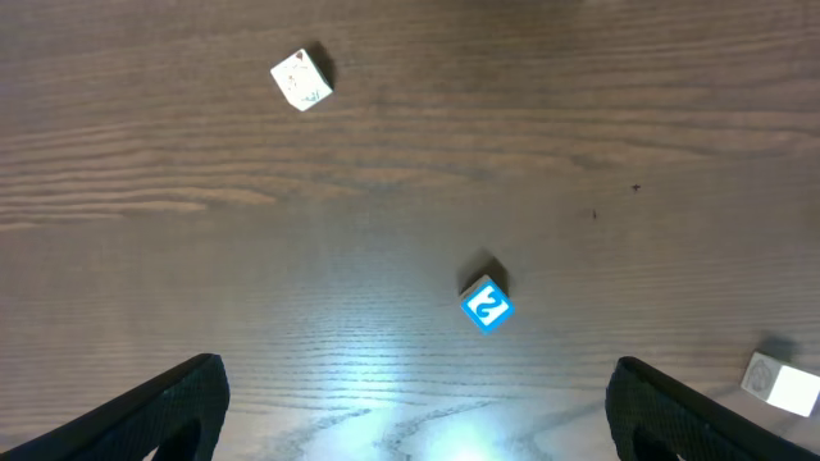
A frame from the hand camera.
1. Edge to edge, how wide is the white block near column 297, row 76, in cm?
Maybe 3.1 cm.
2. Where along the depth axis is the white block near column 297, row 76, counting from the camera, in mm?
Maybe 308 mm.
